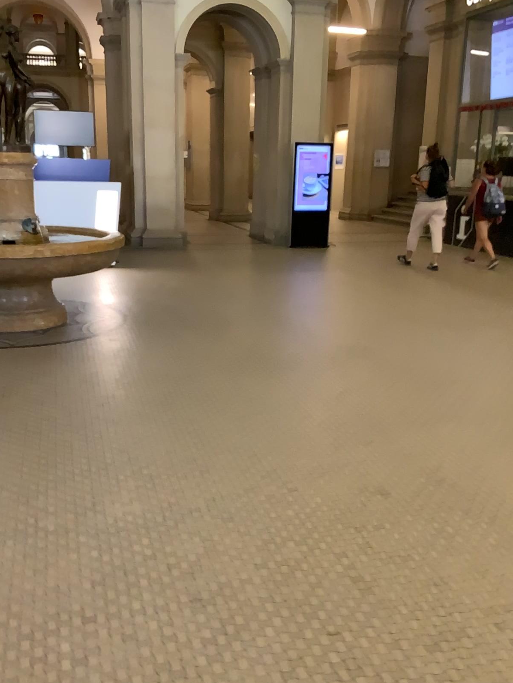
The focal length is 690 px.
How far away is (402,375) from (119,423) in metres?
2.05

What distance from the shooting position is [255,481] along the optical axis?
3.22 m

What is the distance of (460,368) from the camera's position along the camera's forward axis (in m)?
5.03

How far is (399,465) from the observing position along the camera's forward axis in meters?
3.42

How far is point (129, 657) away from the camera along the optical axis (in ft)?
6.72

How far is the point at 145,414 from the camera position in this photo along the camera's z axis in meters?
4.04

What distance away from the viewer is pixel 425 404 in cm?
429

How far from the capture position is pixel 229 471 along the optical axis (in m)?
3.31

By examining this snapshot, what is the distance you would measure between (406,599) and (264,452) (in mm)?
1307

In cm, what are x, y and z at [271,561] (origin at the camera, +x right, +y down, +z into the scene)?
(5, 82, 257)

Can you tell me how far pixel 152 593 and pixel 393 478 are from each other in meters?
1.38

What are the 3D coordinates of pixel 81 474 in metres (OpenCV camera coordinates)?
(-0.83, 0.63, 3.23)

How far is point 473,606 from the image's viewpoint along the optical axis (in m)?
2.34

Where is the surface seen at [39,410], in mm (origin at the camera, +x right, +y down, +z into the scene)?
(-1282, 411, 4043)

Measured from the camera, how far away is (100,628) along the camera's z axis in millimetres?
2171
